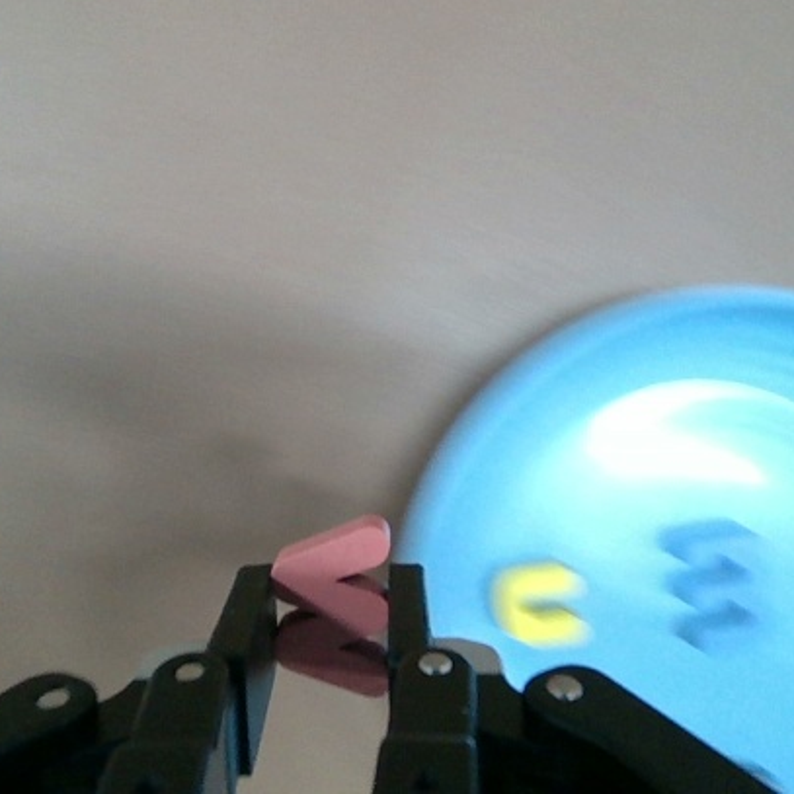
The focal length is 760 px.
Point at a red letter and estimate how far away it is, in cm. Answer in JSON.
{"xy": [330, 584], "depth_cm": 14.1}
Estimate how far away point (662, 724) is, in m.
0.10
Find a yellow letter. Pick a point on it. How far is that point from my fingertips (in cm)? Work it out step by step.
Where the fingertips would meet: pixel (331, 603), depth ≈ 16.4 cm
Yellow letter: pixel (537, 605), depth ≈ 23.5 cm
Forward = object depth - fingertip depth = 23.5 - 16.4 = 7.1 cm
Right of the fingertips ≈ 6.0 cm
Down from the fingertips ≈ 2.7 cm
Straight-line distance = √(forward² + right² + down²) = √(7.1² + 6.0² + 2.7²) = 9.7 cm
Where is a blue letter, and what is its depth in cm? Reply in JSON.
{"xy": [709, 564], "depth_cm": 23.4}
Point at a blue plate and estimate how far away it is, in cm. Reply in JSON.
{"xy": [728, 443], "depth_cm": 23.7}
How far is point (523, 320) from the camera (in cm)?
24.2
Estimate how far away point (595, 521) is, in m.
0.24
